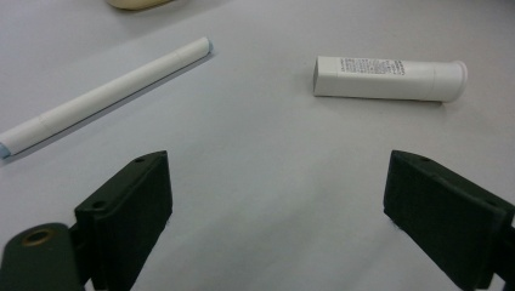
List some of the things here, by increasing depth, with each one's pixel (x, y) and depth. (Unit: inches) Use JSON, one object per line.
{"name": "white marker", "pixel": [32, 132], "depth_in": 5.9}
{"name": "white tube", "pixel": [334, 76], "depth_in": 6.5}

